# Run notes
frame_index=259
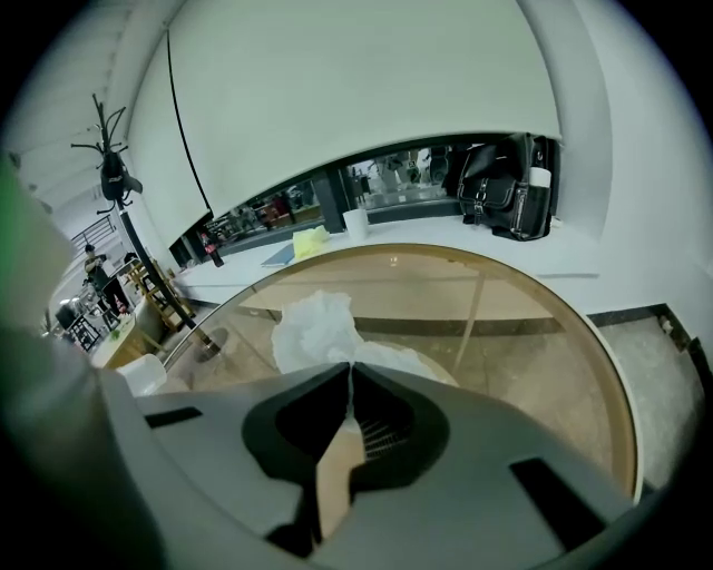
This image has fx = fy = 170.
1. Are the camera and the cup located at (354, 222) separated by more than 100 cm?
no
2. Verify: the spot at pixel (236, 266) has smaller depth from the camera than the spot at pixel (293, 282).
no
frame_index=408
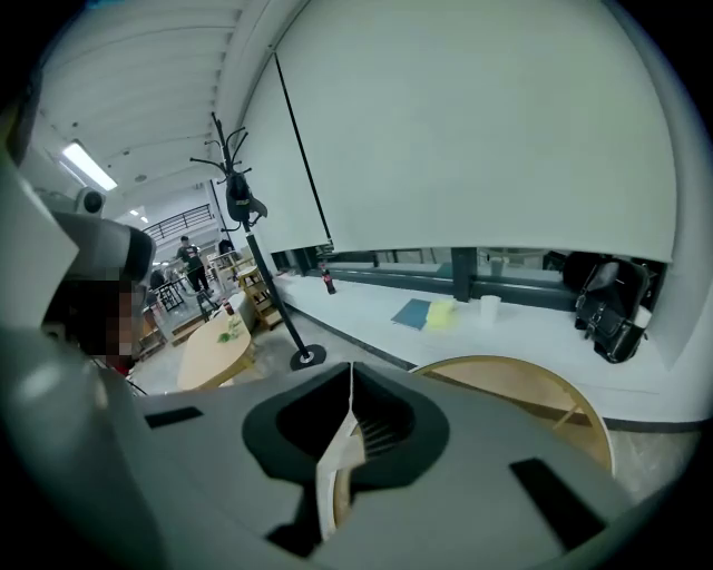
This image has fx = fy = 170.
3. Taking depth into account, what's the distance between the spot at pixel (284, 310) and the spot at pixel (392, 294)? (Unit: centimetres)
69.3 cm
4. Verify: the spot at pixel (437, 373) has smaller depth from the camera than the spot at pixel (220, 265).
yes
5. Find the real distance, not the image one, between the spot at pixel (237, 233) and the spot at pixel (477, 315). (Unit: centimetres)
369.3 cm
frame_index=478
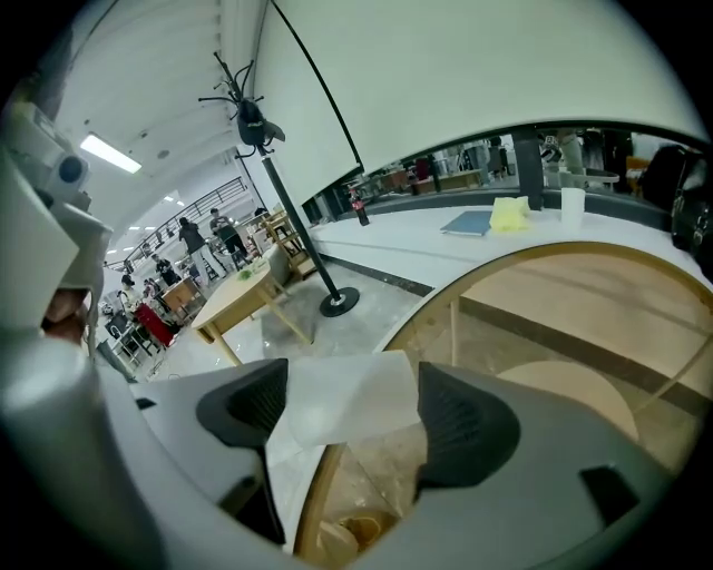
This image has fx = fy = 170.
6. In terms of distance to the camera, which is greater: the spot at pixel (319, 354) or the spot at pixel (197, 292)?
the spot at pixel (197, 292)
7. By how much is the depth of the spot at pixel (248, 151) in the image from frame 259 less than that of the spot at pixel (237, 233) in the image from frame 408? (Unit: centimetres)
225.8 cm
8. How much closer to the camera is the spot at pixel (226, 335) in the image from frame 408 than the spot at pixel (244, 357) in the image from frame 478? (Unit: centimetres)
15.5 cm
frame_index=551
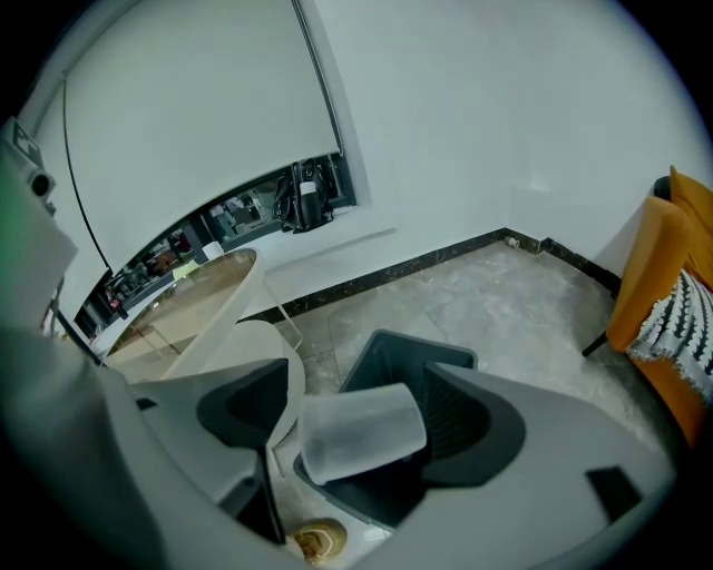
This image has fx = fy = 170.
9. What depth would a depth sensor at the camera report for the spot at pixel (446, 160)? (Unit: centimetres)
60.8 cm
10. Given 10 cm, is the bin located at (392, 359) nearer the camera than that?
no
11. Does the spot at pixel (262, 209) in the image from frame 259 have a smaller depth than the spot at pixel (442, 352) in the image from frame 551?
no
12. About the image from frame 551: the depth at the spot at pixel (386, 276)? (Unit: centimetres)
85.5 cm
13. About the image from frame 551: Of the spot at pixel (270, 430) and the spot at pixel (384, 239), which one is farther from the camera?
the spot at pixel (384, 239)
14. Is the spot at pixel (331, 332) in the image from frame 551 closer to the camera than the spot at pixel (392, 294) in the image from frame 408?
yes
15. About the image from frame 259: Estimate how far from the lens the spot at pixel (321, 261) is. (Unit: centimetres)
38.1 cm
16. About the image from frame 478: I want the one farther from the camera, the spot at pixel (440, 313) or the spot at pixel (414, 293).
the spot at pixel (414, 293)
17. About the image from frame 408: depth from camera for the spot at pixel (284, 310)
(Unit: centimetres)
104.5 cm
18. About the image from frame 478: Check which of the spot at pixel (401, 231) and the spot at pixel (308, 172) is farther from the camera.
the spot at pixel (308, 172)
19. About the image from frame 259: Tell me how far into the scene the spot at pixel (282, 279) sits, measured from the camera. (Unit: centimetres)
37.3 cm
